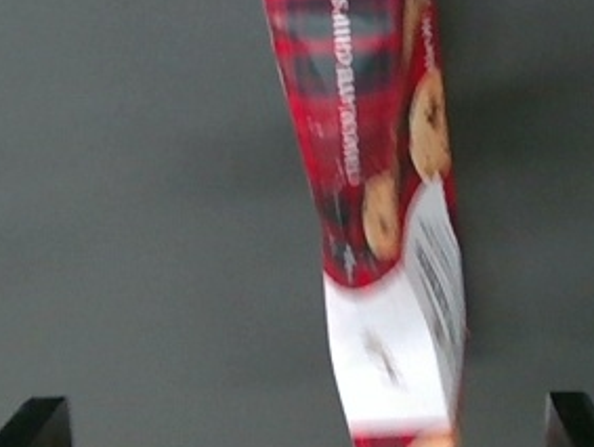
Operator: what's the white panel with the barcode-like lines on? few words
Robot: on the red tartan packaging
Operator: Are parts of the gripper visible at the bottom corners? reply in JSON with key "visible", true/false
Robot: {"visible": true}
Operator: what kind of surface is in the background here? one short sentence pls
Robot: It's a plain, dark grey surface.
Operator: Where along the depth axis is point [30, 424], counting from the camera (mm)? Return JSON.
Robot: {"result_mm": 142}
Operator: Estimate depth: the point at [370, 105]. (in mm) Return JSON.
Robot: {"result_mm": 254}
